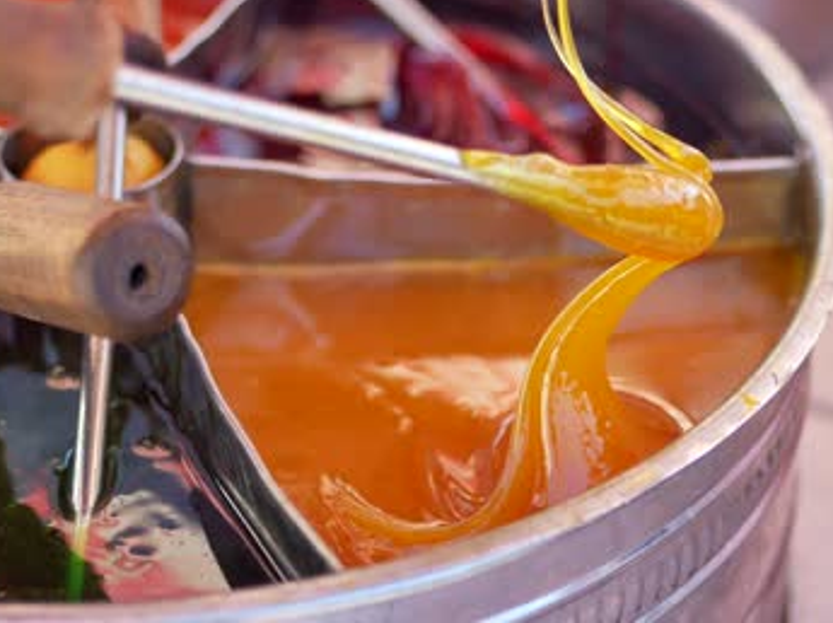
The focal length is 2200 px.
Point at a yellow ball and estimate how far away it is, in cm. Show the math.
Pixel: (85, 165)
Opposite edges: (25, 170), (165, 162)
Size in the image = sqrt((165 - 25)**2 + (170 - 162)**2) = 140 px
Physical size ~ 4.0 cm
Depth = focal length * physical size / size in the image = 2200 * 4.0 / 140 = 62.9 cm
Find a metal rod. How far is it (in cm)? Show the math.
Pixel: (95, 346)
Opposite edges: (85, 525), (114, 109)
Size in the image = sqrt((114 - 85)**2 + (525 - 109)**2) = 417 px
Physical size ~ 10.9 cm
Depth = focal length * physical size / size in the image = 2200 * 10.9 / 417 = 57.5 cm
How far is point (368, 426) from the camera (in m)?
0.603
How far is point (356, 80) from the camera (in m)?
0.765
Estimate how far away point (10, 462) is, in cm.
58.2
